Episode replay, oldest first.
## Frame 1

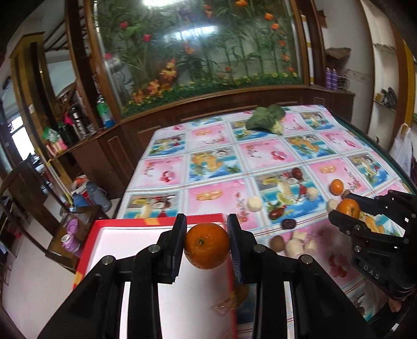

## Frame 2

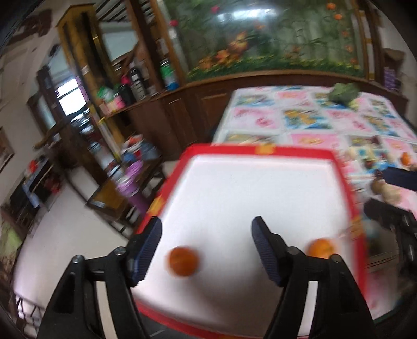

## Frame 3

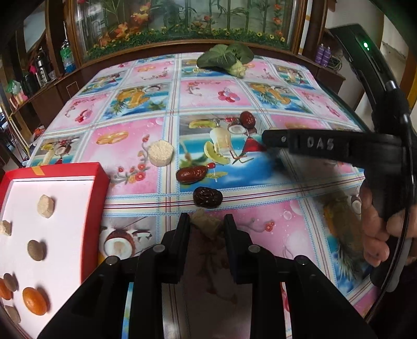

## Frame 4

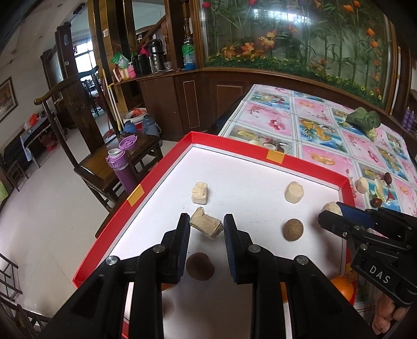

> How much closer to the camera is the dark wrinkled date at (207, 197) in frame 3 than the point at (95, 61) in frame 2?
105.7 centimeters
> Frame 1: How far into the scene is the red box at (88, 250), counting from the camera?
22.4 centimeters
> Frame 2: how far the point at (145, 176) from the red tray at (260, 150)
69.2 centimeters
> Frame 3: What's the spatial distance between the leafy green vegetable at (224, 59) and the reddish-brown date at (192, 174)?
32.5 centimeters
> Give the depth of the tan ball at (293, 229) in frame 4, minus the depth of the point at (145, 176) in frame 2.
-67.0 centimeters
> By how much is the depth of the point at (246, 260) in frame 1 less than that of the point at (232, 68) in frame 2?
104.8 centimeters
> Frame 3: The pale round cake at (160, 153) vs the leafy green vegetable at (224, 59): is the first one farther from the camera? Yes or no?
No
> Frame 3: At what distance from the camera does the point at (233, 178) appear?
16.7 centimeters
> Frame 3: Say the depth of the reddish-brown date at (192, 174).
15.5 centimeters
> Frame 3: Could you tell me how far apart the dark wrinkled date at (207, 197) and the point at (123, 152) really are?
12.6 centimeters
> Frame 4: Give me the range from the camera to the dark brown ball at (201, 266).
12.1 centimeters
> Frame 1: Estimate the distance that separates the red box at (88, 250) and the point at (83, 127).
166.1 centimeters
